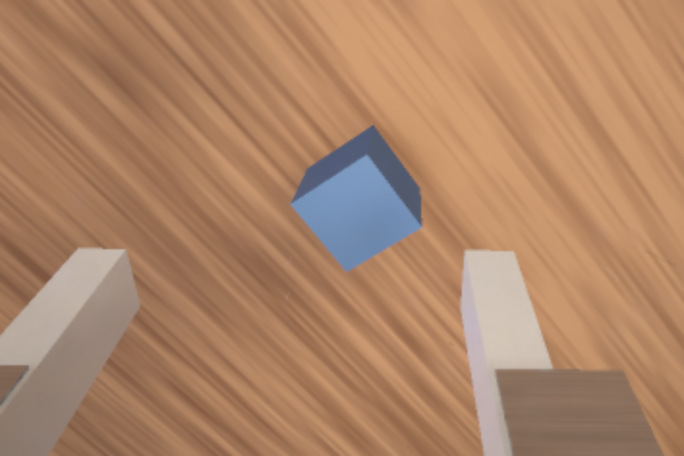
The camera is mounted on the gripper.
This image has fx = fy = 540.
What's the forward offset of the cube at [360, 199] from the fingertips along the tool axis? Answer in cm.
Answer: about 5.6 cm
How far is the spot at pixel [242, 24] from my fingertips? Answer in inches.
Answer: about 4.2 in
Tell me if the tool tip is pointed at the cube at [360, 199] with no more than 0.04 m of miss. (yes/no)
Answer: yes
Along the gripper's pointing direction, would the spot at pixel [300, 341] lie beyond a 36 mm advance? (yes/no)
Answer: yes
